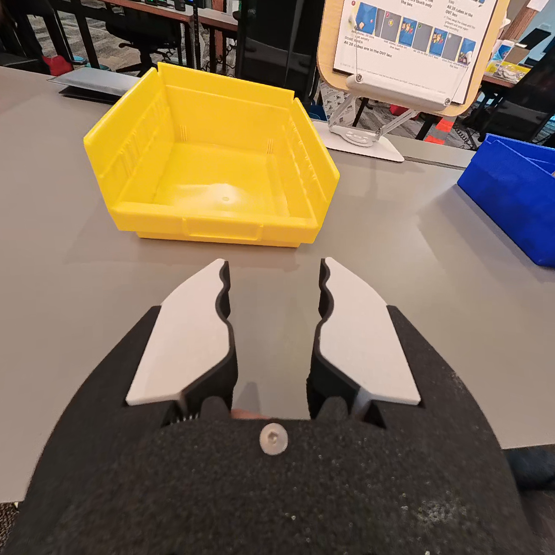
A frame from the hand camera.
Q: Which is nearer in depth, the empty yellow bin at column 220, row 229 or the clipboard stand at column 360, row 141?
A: The empty yellow bin
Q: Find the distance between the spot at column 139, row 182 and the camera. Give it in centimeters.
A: 26 centimeters
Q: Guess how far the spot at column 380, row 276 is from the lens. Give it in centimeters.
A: 30 centimeters
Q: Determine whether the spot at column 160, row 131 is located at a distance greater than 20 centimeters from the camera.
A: Yes
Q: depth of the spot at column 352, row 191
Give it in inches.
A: 17 inches
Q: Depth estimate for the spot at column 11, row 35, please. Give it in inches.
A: 30 inches
